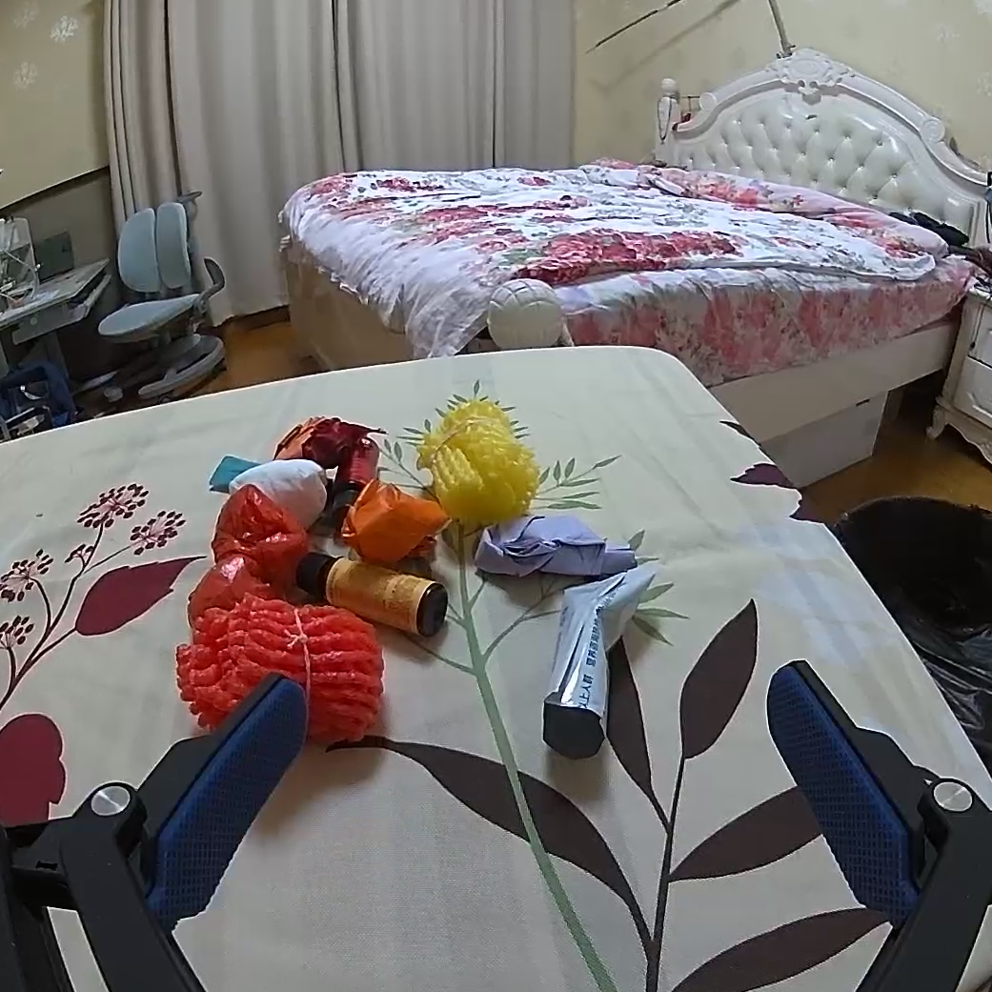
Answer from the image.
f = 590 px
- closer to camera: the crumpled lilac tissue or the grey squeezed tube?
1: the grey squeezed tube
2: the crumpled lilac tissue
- 1
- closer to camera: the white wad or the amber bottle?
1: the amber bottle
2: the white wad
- 1
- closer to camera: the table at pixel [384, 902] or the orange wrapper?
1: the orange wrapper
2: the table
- 2
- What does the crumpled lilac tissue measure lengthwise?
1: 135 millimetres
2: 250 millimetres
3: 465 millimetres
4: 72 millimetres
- 4
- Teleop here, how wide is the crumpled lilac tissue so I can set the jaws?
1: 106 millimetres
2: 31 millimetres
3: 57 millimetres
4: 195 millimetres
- 2
